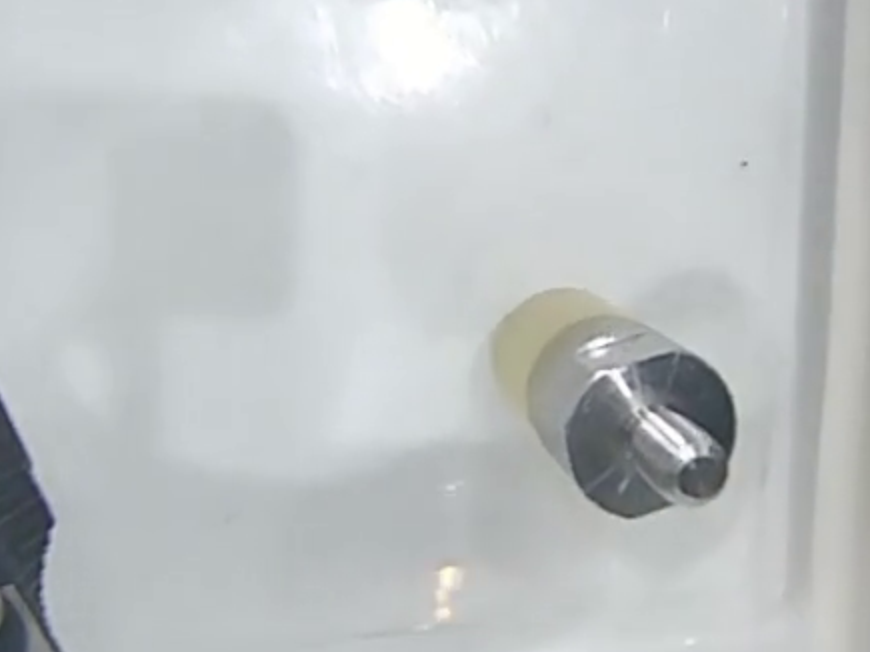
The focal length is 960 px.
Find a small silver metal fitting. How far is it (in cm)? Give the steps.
Pixel: (621, 423)
Opposite edges: (552, 457), (679, 347)
Apparent size = sqrt((679 - 552)^2 + (457 - 347)^2) = 168 px
Real size: about 2.3 cm
Depth = focal length * real size / apparent size = 960 * 2.3 / 168 = 13.1 cm
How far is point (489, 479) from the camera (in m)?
0.180
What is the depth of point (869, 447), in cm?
17.7
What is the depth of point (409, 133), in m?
0.165
